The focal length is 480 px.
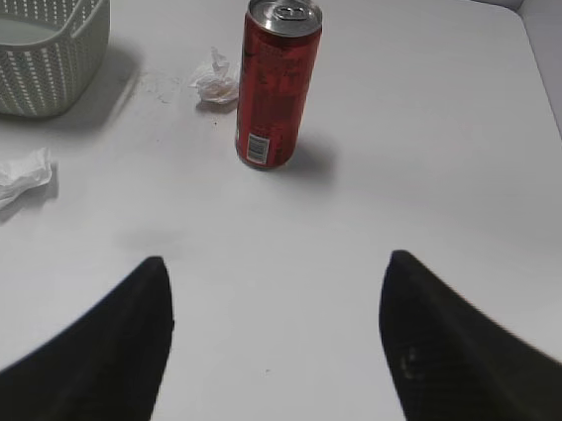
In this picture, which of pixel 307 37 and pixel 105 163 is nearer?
pixel 307 37

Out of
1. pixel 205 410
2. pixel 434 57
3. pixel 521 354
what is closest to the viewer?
pixel 521 354

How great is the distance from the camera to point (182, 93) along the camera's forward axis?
1.590ft

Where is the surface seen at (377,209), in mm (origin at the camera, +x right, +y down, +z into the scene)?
(86, -1, 434)

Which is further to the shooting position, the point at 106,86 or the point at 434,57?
the point at 434,57

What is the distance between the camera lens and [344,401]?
337 millimetres

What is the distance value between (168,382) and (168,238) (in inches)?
4.39

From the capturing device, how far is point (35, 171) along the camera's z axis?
1.263 feet

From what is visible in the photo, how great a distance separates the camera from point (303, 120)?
48.6cm

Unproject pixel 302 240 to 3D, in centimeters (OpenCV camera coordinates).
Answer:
(1.8, 2.5, 40.6)

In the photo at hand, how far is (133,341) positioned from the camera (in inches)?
3.66

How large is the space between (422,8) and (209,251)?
45.1 centimetres

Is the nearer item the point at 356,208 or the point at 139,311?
the point at 139,311

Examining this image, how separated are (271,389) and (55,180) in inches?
9.57

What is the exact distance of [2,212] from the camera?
0.385 metres

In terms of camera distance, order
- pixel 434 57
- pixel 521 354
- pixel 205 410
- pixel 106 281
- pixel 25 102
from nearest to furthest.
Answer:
pixel 521 354 → pixel 205 410 → pixel 106 281 → pixel 25 102 → pixel 434 57

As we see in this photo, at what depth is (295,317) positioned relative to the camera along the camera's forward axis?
0.366 metres

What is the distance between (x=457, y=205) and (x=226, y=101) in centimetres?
23.9

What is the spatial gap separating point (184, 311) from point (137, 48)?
11.87 inches

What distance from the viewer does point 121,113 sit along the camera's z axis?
1.505 feet

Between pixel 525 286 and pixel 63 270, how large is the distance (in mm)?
367

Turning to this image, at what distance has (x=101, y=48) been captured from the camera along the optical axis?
18.22 inches

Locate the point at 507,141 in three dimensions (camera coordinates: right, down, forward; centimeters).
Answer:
(23.7, -7.2, 50.6)
